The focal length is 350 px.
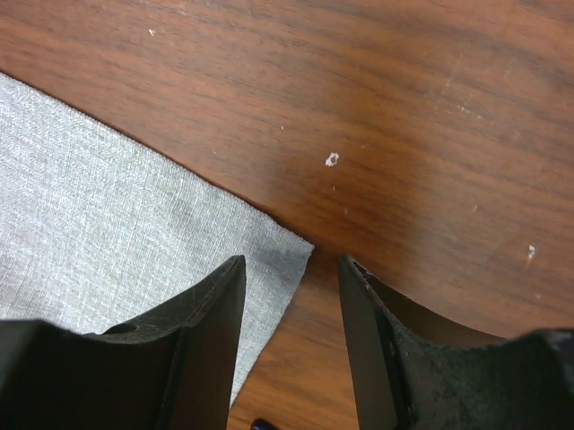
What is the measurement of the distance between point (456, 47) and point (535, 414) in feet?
0.386

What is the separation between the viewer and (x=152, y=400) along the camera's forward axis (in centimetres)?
5.8

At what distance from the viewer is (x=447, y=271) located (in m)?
0.146

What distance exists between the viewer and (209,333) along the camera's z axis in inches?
3.32

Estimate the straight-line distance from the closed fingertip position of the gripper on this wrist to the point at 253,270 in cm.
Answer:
2.6

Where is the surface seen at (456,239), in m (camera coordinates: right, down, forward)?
(0.065, 0.008, 0.140)

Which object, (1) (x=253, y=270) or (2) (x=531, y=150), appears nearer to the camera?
(2) (x=531, y=150)

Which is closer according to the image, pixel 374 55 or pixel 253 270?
pixel 374 55

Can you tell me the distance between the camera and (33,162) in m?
0.170

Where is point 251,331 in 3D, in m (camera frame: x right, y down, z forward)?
(-0.022, 0.057, 0.180)

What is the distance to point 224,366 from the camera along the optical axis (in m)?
0.103

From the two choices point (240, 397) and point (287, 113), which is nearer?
point (287, 113)

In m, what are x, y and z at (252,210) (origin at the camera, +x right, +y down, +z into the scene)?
(-0.018, -0.004, 0.154)

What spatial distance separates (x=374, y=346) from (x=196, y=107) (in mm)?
113

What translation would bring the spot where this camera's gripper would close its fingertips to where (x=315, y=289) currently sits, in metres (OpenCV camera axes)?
(0.011, 0.014, 0.013)

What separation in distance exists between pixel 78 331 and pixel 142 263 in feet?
0.260

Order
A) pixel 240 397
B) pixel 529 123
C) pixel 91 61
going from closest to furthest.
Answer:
pixel 529 123
pixel 91 61
pixel 240 397

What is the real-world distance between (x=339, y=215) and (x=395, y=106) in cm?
4.7

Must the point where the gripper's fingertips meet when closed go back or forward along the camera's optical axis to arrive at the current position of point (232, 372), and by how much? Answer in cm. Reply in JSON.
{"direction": "back", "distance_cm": 3.4}

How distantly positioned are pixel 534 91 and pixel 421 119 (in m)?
0.037

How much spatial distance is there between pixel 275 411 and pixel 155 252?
0.112m

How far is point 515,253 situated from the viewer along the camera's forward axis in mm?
137

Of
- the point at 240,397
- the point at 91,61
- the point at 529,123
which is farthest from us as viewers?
the point at 240,397

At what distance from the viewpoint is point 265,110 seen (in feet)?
0.452

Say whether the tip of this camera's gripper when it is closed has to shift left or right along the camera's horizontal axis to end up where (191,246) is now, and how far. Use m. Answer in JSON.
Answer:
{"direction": "left", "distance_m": 0.048}

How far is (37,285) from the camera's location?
201 mm

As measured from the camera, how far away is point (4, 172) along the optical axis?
17.7 cm
